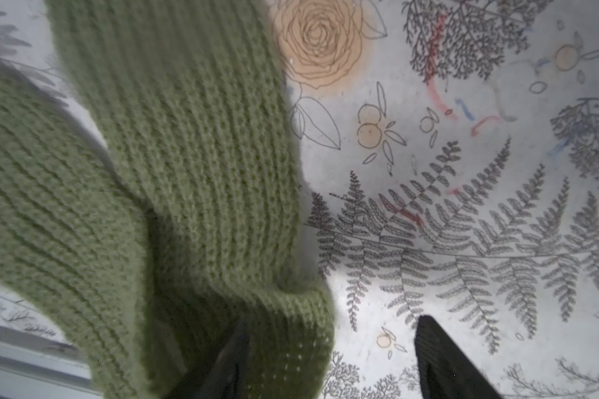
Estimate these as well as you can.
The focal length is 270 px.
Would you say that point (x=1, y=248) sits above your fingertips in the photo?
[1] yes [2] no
1
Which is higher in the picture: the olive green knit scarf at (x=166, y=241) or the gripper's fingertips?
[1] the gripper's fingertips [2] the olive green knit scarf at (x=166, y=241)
2
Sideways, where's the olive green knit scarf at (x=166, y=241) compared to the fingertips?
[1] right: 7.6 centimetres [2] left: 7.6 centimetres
2
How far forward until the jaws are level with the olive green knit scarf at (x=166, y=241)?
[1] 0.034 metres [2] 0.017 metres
1
